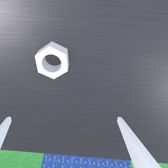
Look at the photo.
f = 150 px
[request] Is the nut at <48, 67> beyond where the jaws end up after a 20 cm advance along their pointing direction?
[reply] no
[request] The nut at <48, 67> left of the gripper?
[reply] yes
